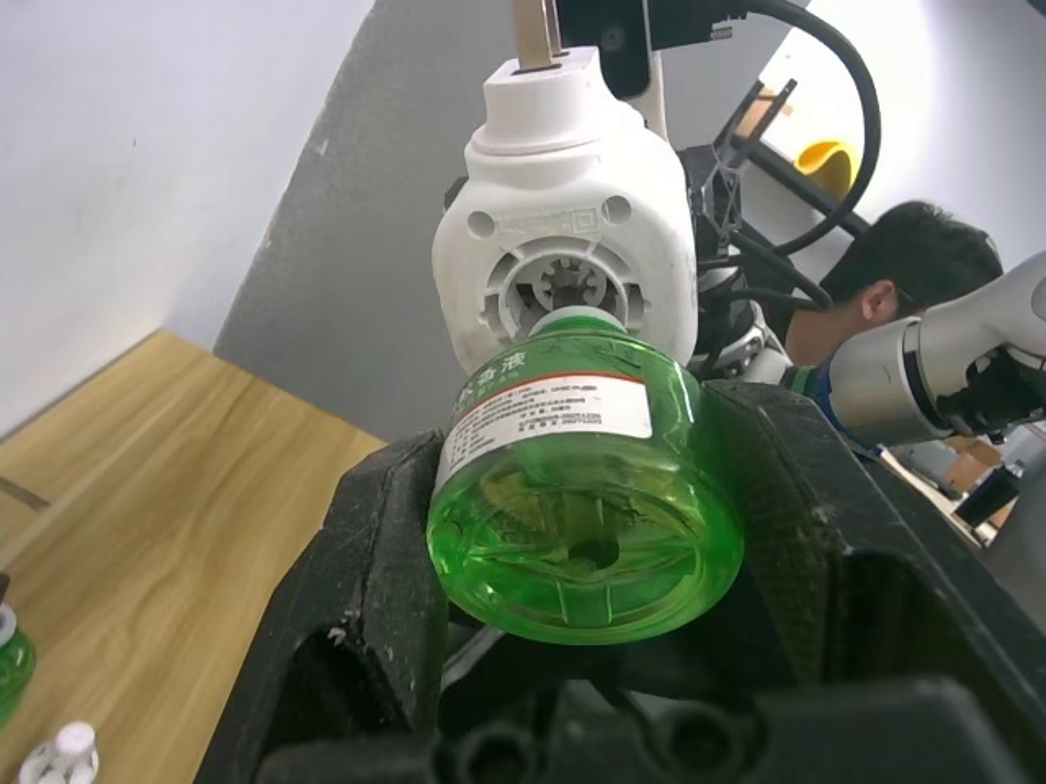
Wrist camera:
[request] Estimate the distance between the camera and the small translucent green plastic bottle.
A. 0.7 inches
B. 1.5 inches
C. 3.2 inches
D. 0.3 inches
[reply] C
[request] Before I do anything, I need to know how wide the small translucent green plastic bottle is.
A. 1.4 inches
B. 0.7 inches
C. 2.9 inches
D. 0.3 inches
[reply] A
